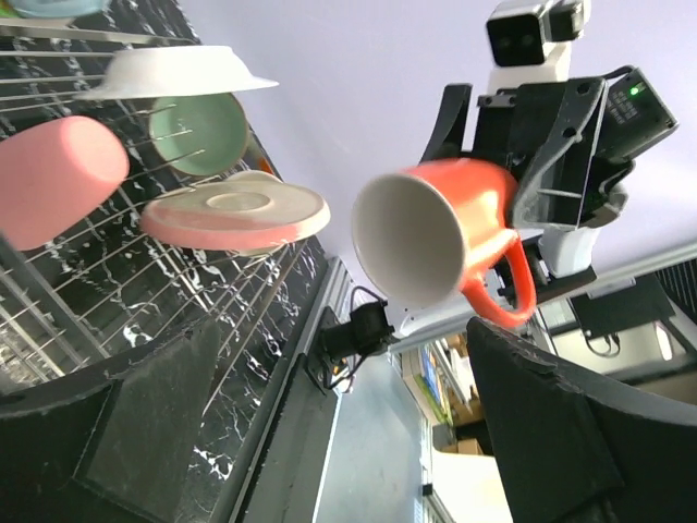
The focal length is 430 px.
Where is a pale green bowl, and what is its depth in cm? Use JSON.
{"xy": [214, 119], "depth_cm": 53.7}
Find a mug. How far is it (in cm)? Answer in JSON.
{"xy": [429, 228], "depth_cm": 23.2}
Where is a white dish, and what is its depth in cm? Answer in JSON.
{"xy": [187, 70], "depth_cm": 39.8}
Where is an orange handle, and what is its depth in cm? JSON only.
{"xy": [475, 293], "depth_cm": 23.6}
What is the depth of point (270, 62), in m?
0.873
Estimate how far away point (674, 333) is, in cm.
402.6
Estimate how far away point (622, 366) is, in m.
4.181
